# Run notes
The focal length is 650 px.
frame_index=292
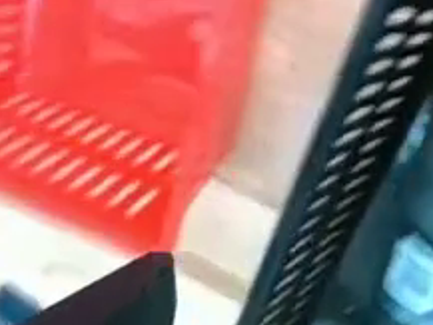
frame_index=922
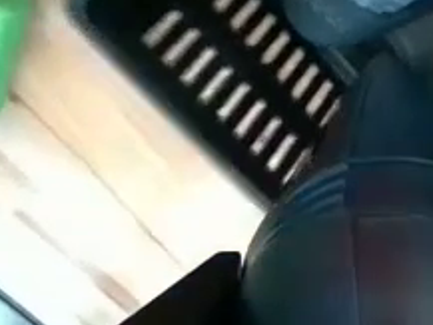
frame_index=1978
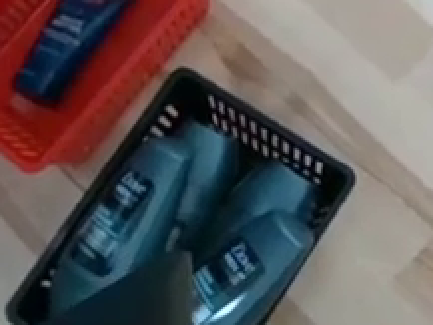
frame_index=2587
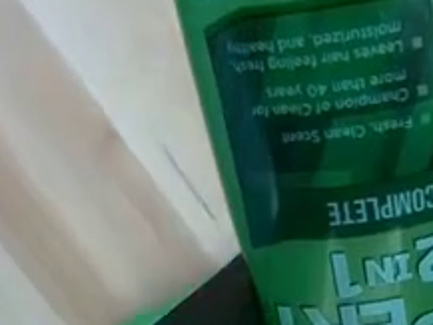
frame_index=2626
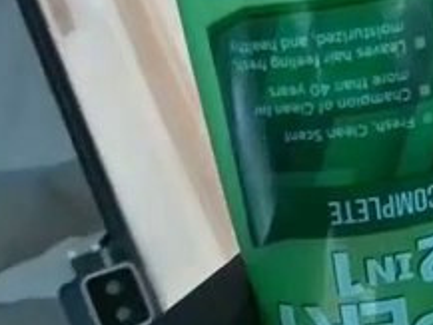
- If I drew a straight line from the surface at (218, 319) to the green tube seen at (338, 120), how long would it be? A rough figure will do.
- 3 cm
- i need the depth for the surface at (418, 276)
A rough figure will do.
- 8 cm
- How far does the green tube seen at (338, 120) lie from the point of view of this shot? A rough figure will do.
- 7 cm
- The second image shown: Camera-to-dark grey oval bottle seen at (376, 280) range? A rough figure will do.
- 7 cm
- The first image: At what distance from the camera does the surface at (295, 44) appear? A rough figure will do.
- 21 cm
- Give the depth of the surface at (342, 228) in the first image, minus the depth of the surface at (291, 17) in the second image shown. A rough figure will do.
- 3 cm
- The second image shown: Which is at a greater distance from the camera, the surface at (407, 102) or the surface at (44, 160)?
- The surface at (44, 160)
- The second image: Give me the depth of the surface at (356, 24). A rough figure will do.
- 16 cm
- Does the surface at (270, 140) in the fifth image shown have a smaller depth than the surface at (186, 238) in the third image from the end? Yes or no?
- Yes
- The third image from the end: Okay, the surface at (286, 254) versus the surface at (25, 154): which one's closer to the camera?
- The surface at (286, 254)
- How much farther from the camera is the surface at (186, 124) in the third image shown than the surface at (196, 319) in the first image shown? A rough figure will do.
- 9 cm
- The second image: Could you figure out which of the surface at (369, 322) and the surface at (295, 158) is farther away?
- The surface at (295, 158)
